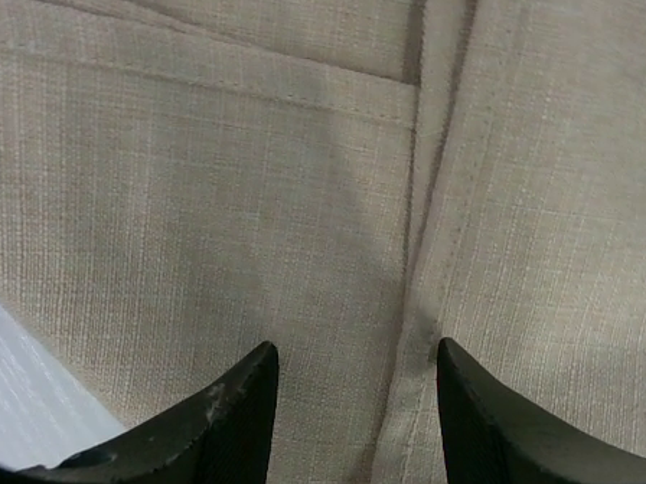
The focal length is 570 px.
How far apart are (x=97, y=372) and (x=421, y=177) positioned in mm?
95

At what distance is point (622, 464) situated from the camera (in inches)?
2.57

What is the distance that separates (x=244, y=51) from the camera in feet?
0.424

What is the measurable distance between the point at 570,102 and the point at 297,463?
0.383 feet

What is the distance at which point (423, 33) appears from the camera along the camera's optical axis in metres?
0.131

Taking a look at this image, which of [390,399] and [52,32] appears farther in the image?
[390,399]

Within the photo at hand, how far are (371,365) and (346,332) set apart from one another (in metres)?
0.012

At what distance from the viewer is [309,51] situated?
0.130 m

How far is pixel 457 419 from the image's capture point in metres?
0.109

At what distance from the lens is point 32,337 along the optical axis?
0.142 m

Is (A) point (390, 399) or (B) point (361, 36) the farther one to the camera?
(A) point (390, 399)

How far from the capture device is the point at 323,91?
5.25 inches

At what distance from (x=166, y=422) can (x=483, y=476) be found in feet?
0.170

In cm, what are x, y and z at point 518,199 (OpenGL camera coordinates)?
(4.9, 1.1, -14.0)

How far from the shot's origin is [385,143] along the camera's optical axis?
138mm

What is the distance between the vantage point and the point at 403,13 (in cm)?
12.9

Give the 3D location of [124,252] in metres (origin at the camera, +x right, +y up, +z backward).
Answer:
(-0.047, -0.003, -0.136)

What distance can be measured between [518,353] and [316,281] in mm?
58

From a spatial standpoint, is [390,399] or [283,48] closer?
[283,48]

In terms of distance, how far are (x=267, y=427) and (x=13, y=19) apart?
0.103m

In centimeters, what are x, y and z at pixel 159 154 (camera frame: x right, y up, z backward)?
(-3.8, 2.0, -13.5)
